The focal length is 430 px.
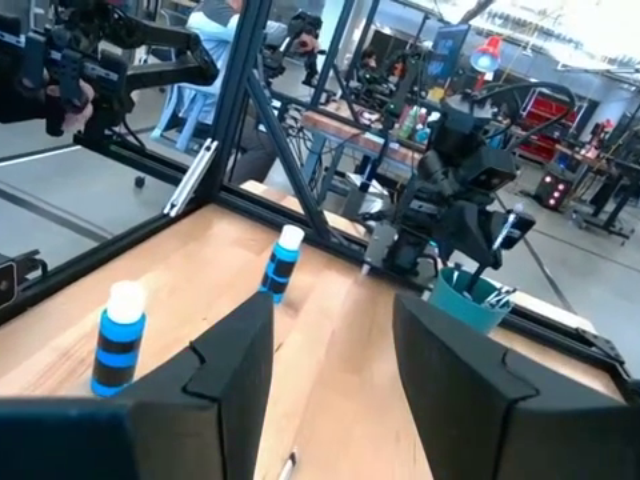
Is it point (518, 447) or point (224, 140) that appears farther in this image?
point (224, 140)

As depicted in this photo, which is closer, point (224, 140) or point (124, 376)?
point (124, 376)

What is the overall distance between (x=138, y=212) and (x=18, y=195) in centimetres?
57.6

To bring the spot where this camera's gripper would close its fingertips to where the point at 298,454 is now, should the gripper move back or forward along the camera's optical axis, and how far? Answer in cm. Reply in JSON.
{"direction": "forward", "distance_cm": 26.2}

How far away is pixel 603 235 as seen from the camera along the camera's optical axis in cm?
554.7

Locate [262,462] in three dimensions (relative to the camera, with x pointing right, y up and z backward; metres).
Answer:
(-0.048, -0.181, -0.352)

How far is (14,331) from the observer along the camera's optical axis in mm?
377

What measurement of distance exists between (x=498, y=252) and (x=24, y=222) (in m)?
2.091

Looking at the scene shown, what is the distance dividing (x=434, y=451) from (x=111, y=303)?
0.979 feet

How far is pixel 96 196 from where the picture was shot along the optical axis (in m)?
2.350

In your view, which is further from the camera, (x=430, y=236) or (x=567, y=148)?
(x=567, y=148)

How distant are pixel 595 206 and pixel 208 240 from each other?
19.928ft

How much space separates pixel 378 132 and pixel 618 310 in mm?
2884

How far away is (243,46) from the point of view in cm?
66.0

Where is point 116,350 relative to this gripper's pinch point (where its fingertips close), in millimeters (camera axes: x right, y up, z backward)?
(-164, -68, -220)

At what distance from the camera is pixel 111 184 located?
8.283 feet

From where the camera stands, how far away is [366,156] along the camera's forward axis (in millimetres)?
2037

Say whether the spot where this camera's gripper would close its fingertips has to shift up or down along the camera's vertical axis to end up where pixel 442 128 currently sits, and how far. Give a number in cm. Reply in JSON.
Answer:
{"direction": "up", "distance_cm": 16.3}

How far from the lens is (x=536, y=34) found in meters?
4.989

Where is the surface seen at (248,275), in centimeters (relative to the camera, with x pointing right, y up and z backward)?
(-9.9, -4.9, -59.7)

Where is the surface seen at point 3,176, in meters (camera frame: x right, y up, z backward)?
(-1.677, 0.335, -2.192)

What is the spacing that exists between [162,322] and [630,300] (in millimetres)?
4538

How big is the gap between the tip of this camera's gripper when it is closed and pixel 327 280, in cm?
55.0

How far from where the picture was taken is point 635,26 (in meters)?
4.718

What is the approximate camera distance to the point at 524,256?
3.947 m

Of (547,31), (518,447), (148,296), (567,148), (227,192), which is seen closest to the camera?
(518,447)

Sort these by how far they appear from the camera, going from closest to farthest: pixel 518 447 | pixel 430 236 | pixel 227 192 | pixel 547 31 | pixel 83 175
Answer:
pixel 518 447, pixel 430 236, pixel 227 192, pixel 83 175, pixel 547 31
